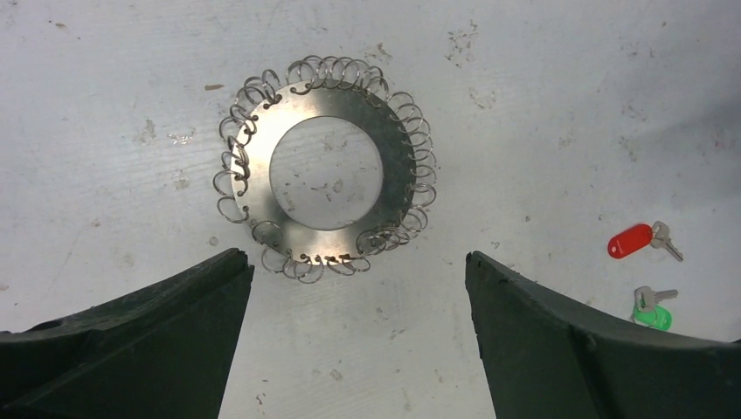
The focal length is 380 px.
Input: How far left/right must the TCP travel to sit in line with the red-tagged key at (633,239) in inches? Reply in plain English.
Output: Best guess: 10.1 in right.
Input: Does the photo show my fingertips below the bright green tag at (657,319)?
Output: No.
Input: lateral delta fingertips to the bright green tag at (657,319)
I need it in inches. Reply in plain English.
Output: Best guess: 11.5 in right.
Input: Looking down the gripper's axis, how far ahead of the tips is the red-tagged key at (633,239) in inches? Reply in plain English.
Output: 5.0 in from the fingertips.
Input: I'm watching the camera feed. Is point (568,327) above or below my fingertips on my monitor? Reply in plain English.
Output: In the picture, point (568,327) is below the fingertips.
